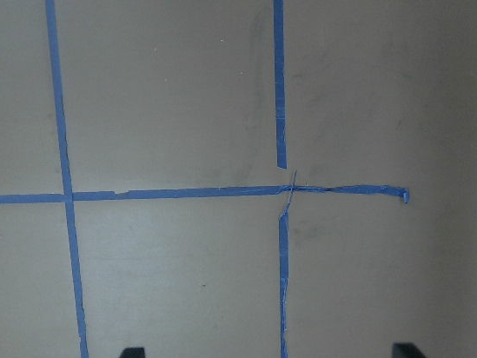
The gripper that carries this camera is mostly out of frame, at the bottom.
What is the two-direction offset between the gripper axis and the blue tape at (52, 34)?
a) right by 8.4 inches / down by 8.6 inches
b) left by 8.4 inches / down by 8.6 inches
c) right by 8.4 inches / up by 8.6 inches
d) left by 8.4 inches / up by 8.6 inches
d)
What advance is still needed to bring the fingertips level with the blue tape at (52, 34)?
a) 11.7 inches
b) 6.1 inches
a)
